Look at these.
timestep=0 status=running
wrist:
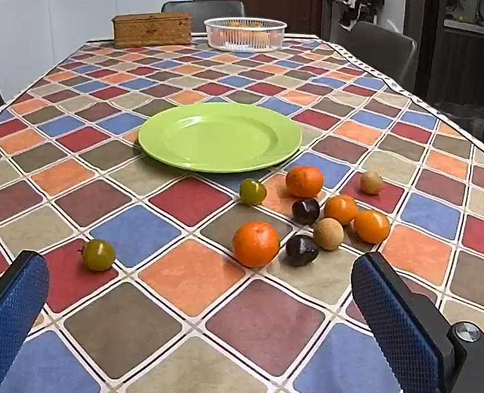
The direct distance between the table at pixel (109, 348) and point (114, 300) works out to 4.7 cm.
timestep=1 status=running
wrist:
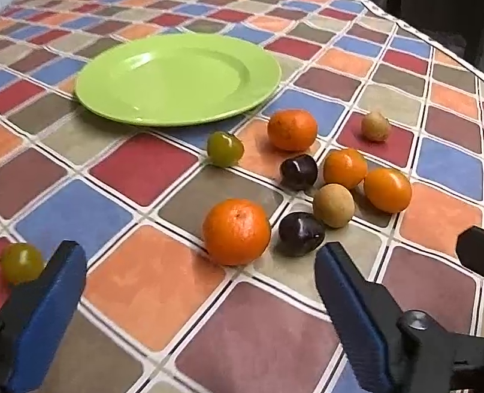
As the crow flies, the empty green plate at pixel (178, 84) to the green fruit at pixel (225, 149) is 14.6 cm.
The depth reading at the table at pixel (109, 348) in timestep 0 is 23.3 cm.
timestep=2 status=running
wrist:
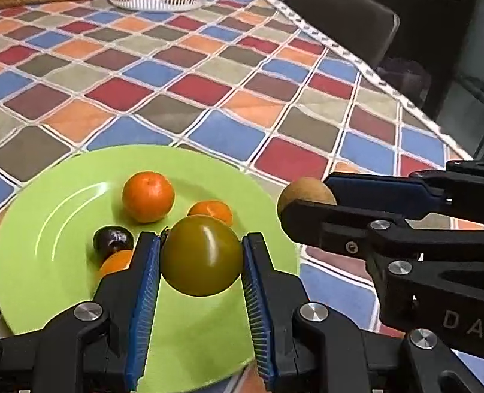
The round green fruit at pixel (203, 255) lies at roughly 11.1 cm from the camera.
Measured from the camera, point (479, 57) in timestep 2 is 114.6 cm away.
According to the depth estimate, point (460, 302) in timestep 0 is 27.4 cm from the camera.
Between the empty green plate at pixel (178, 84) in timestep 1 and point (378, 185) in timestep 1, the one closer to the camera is point (378, 185) in timestep 1.
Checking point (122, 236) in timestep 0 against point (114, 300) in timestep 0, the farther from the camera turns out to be point (122, 236) in timestep 0.
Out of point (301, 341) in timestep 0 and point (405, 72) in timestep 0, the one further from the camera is point (405, 72) in timestep 0.
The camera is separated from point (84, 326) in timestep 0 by 24.6 cm.
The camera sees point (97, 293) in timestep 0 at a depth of 27.4 cm.
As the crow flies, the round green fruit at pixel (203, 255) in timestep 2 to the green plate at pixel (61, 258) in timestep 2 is 17.5 cm.
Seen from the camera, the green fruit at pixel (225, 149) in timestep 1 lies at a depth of 27.4 cm.
